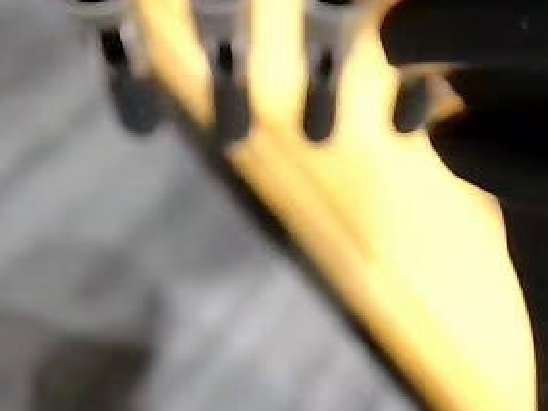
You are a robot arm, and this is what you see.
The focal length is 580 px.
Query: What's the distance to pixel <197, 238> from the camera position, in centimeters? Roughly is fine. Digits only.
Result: 61
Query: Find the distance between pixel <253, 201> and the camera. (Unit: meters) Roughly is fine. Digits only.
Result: 0.65
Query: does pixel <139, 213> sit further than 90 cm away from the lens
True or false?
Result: False.
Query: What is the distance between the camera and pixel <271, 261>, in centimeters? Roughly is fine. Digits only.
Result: 65
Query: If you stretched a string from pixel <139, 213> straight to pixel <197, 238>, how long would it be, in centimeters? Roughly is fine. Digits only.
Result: 7
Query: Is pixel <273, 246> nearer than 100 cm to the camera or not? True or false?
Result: True.
